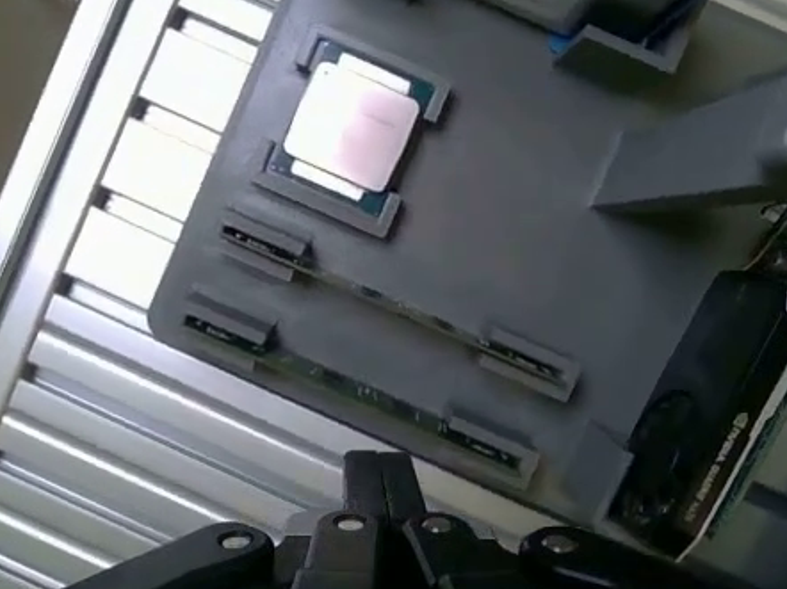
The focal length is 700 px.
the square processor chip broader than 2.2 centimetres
yes

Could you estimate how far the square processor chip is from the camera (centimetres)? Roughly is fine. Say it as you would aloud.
twenty-six centimetres

